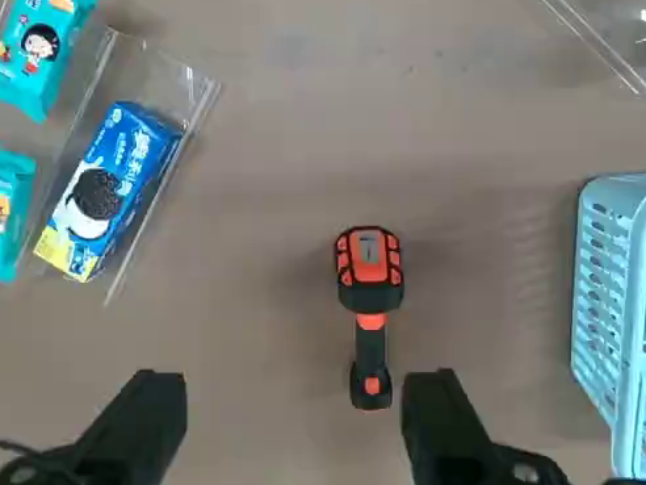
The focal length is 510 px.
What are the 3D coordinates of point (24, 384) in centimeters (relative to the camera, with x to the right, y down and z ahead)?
(-37.6, 17.8, 64.7)

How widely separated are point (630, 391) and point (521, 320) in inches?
7.03

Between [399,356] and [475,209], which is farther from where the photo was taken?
[399,356]

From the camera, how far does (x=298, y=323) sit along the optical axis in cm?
61.8

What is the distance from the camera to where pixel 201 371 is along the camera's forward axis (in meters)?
0.64

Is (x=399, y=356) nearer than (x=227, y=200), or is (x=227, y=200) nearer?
(x=227, y=200)

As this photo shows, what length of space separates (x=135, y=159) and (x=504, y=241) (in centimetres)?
40.9

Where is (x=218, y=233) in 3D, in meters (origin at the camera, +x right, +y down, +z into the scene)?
(-0.120, -0.011, 0.587)

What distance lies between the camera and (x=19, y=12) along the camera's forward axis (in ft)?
1.33

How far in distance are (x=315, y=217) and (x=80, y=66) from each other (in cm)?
30.0

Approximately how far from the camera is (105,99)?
1.786 feet

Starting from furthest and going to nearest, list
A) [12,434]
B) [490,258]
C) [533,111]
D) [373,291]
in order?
[12,434] → [490,258] → [533,111] → [373,291]

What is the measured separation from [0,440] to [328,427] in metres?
0.43

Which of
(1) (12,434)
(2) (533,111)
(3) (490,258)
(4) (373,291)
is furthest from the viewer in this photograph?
(1) (12,434)

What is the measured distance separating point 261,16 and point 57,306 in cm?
41.6

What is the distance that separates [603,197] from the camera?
0.52 metres

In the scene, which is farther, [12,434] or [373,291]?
[12,434]

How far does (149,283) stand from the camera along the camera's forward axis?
23.87 inches

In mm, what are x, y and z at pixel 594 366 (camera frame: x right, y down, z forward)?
(294, 134, 550)

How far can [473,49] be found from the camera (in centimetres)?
52.7

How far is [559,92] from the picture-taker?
0.54 m

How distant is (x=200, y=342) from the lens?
0.63 meters

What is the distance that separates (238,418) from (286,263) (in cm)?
21.9
